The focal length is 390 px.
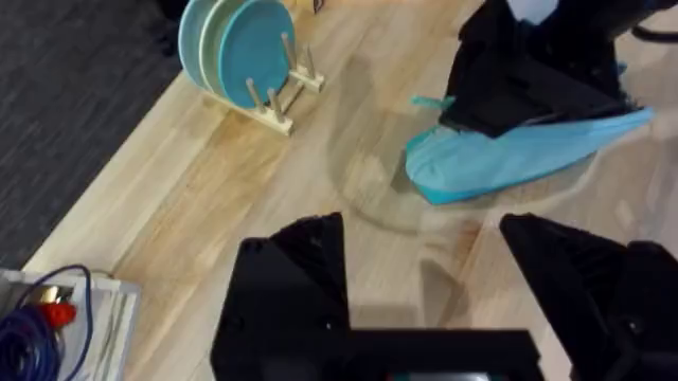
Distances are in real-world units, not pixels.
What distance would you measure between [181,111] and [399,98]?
0.26 metres

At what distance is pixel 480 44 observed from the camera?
10.14 inches

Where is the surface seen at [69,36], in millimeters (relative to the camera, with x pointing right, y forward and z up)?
(-1135, 1642, 674)

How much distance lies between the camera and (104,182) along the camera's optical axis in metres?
0.44

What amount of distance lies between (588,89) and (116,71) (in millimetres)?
1779

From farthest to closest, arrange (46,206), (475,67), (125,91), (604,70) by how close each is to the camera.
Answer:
(125,91)
(46,206)
(475,67)
(604,70)

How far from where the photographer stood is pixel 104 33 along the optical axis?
1640 millimetres

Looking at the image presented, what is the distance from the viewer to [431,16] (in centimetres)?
49.7

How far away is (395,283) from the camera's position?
1.283 ft

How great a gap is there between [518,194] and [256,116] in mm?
304

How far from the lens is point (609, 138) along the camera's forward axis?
1.126ft

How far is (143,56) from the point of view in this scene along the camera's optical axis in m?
1.59

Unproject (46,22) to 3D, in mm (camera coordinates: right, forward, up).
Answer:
(-1249, 1663, 741)

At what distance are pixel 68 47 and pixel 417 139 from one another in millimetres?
1812

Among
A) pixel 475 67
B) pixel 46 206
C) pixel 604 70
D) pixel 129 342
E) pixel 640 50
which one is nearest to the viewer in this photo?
pixel 604 70

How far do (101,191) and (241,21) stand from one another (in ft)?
0.82

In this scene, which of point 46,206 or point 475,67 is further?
point 46,206

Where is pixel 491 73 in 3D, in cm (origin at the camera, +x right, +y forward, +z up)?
(9.2, 22.8, 7.2)

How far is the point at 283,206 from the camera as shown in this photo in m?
0.42

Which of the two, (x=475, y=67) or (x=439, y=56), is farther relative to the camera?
(x=439, y=56)

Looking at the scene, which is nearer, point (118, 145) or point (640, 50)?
point (640, 50)

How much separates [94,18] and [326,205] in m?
1.79

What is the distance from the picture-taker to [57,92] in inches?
61.46
